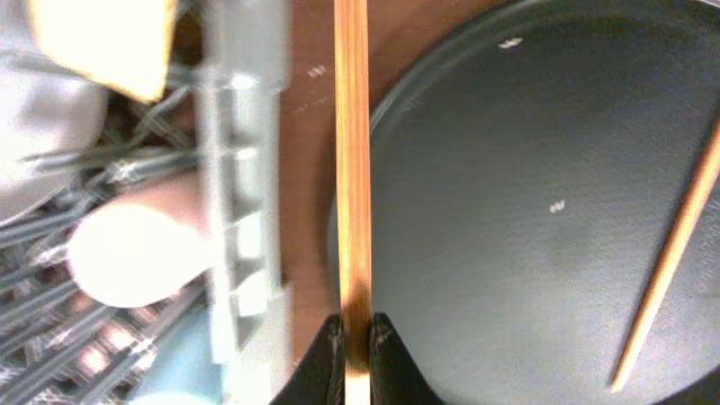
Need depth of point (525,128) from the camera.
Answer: 257 millimeters.
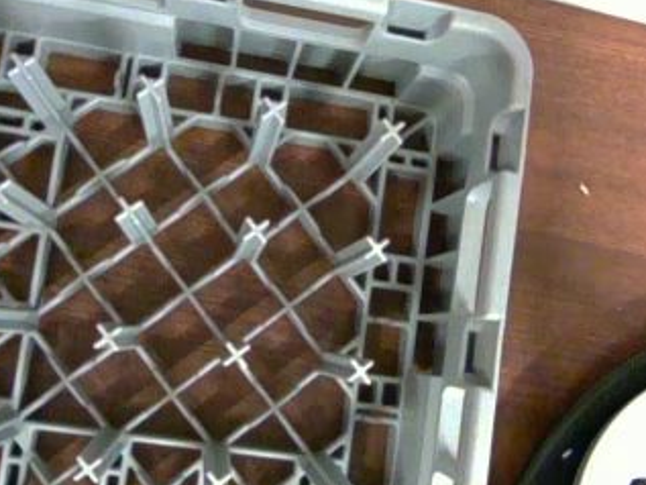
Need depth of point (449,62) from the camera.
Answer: 329 millimeters.
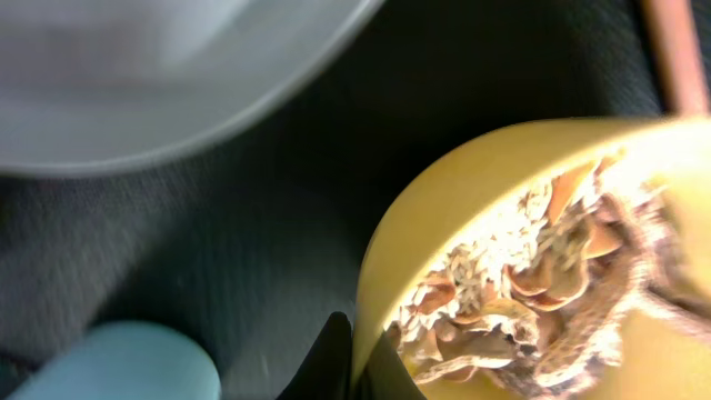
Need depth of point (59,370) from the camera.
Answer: 110 millimeters.
